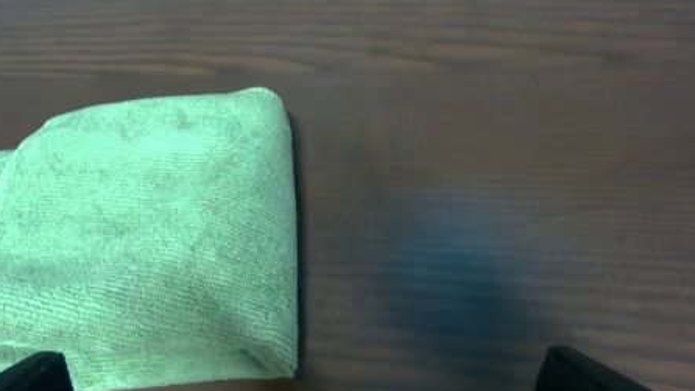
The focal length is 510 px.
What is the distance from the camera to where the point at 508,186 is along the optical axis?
244 mm

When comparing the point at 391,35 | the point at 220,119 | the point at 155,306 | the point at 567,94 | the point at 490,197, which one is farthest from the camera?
the point at 391,35

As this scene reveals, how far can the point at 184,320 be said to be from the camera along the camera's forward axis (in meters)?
0.169

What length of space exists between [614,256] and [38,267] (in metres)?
0.230

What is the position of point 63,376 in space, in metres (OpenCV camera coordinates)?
(-0.053, 0.034, 0.089)

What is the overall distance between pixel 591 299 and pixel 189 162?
17.1 centimetres

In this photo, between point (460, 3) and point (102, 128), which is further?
point (460, 3)

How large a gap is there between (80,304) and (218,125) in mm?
93

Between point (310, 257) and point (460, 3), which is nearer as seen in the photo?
point (310, 257)

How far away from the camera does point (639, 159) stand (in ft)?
0.826

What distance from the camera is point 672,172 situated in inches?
9.73

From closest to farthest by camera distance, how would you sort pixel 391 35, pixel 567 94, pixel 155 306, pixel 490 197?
pixel 155 306 < pixel 490 197 < pixel 567 94 < pixel 391 35

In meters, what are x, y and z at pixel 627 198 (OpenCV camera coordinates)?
(0.124, 0.001, 0.239)

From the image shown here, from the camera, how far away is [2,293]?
0.163 metres

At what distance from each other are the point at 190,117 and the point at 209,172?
0.109ft

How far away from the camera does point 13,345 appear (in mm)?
168

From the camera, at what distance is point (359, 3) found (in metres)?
0.330

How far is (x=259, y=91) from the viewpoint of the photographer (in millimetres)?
234

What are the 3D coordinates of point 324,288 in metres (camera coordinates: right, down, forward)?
(-0.010, 0.040, 0.215)

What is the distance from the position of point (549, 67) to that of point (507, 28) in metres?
0.039

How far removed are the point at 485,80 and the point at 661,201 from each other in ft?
0.339

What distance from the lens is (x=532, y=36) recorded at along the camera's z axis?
305mm

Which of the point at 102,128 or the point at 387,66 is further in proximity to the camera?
the point at 387,66
